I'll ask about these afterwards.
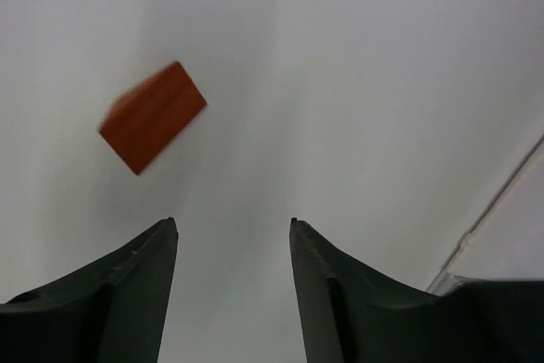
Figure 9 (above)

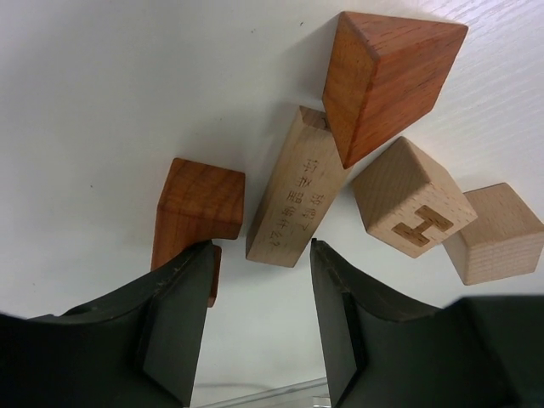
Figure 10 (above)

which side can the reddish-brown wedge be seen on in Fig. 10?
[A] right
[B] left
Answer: [A]
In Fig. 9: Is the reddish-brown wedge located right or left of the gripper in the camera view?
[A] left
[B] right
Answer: [A]
